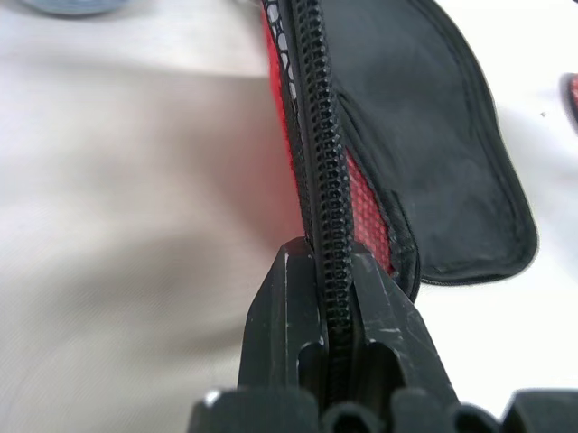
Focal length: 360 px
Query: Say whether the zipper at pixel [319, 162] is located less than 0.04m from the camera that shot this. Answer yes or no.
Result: no
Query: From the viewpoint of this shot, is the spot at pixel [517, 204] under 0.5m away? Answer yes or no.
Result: yes
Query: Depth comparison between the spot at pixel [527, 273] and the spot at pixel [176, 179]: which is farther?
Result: the spot at pixel [527, 273]
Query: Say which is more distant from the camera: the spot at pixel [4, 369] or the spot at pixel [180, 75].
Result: the spot at pixel [180, 75]
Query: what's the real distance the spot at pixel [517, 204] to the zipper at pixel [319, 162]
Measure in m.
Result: 0.215m
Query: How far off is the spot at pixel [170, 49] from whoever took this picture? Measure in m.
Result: 0.205m
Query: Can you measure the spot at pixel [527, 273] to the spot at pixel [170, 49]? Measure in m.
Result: 0.263m
